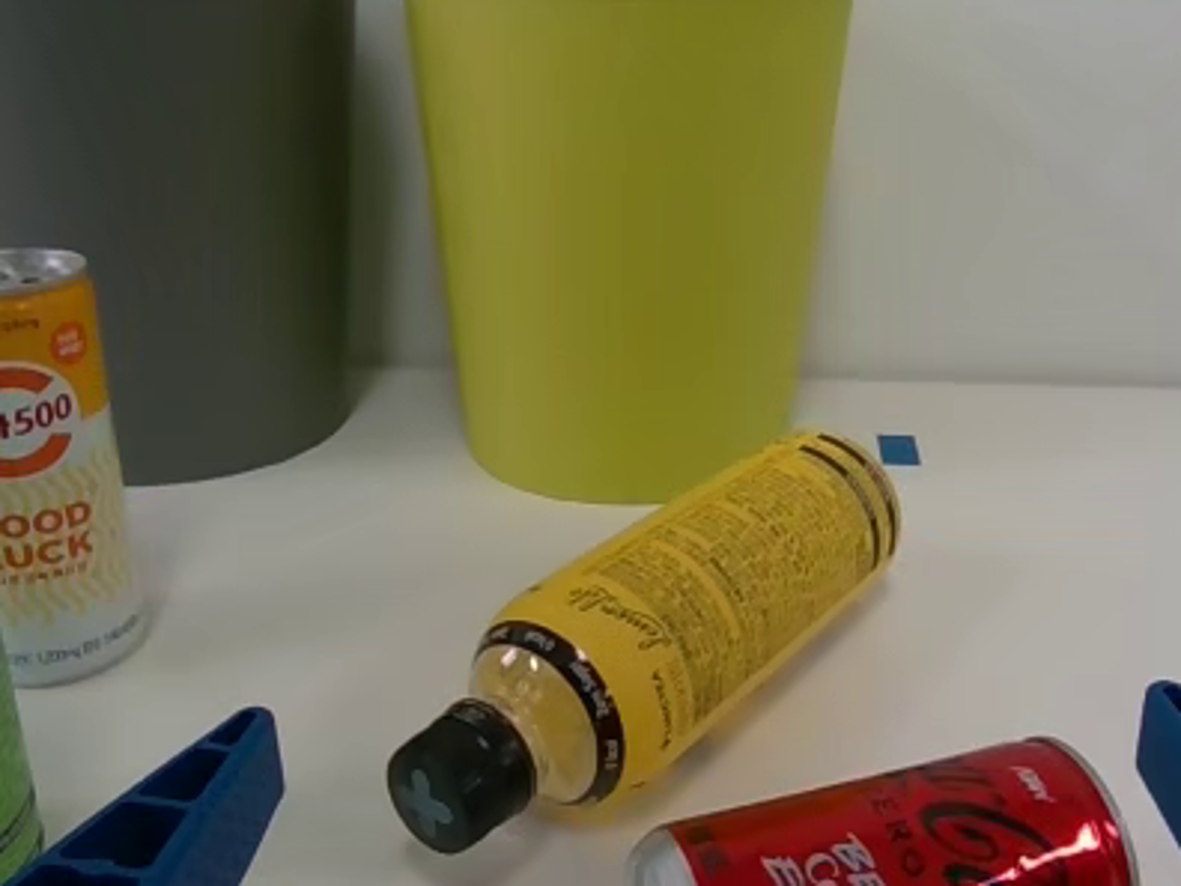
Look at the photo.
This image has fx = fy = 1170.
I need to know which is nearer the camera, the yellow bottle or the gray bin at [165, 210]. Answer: yellow bottle
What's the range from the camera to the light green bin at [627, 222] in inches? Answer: 18.3
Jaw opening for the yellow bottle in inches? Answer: 2.5
